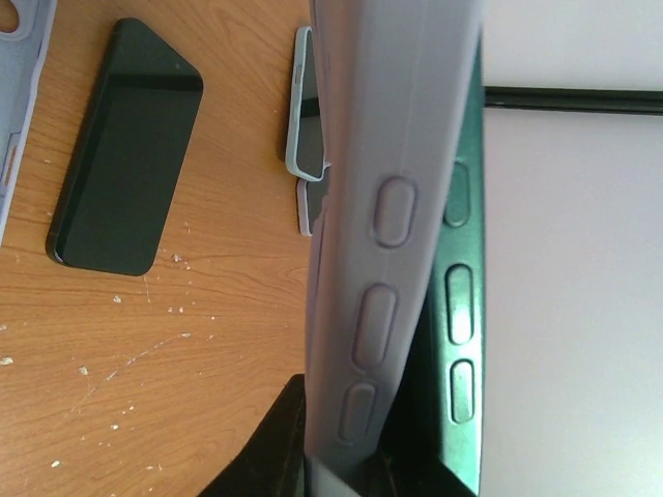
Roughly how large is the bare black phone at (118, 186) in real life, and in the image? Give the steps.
Real span ≈ 14.6 cm
Opposite edges: (94, 269), (161, 39)
Apparent span = √((161 − 94)² + (269 − 39)²) = 240 px
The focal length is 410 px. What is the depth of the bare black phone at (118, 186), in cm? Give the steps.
Depth = focal length × real span / apparent span = 410 × 14.6 / 240 = 24.9 cm
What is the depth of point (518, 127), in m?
0.743
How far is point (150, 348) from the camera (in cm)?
29.8
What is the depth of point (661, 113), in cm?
65.8
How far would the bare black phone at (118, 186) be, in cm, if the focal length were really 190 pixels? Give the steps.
Depth = focal length × real span / apparent span = 190 × 14.6 / 240 = 11.6 cm
